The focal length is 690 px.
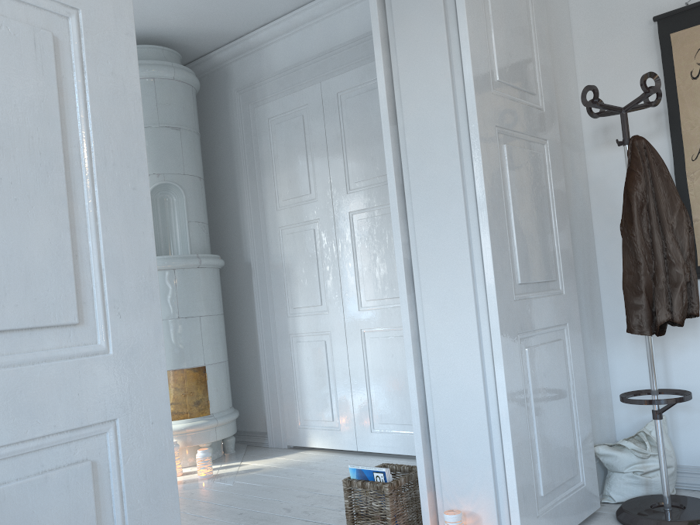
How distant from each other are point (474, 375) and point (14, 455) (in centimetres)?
160

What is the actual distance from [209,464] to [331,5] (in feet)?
9.34

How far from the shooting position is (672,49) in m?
2.92

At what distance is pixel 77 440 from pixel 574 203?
2.47 m

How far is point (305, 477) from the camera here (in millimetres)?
3760

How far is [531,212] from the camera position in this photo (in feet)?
8.26

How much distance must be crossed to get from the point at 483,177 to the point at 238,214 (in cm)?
295

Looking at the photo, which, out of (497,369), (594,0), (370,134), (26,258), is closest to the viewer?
(26,258)

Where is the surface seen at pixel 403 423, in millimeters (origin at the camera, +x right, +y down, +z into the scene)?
(309, 935, 3966)

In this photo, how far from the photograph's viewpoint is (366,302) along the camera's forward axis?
414 cm

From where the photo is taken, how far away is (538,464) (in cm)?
236

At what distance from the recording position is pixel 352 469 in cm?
259

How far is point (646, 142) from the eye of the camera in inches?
102

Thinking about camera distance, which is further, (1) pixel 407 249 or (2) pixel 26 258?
(1) pixel 407 249

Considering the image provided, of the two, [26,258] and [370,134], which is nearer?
[26,258]

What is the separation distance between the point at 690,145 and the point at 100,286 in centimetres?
257

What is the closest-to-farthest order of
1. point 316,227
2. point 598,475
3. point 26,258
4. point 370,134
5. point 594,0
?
point 26,258
point 598,475
point 594,0
point 370,134
point 316,227

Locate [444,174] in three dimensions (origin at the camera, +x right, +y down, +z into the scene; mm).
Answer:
(325, -303, 2387)

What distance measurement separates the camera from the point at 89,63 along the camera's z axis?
1223mm

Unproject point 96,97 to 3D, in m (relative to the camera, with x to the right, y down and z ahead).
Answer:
(-0.45, -0.29, 1.23)

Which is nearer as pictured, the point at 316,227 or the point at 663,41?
the point at 663,41

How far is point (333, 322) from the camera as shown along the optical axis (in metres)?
4.31

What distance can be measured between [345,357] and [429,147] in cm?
210
